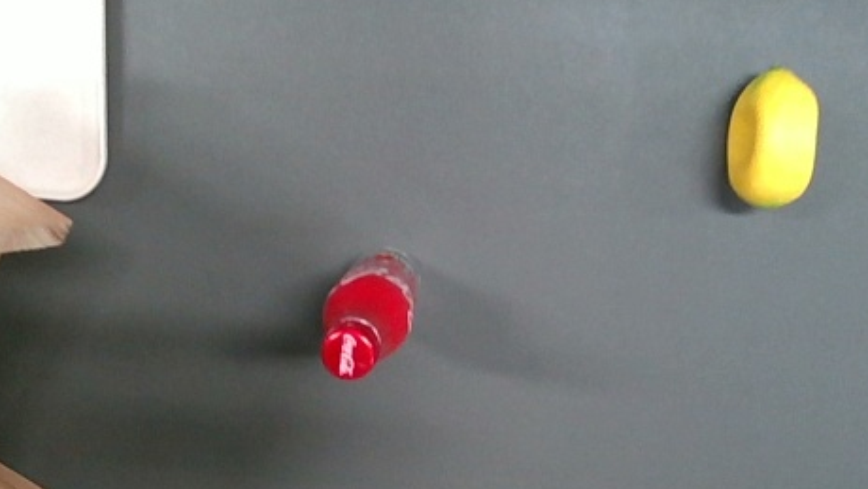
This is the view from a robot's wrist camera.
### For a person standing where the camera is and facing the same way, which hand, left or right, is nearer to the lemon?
Right.

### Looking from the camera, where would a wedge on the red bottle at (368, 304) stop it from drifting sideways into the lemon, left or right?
Right.

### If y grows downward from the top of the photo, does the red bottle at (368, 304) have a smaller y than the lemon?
No.

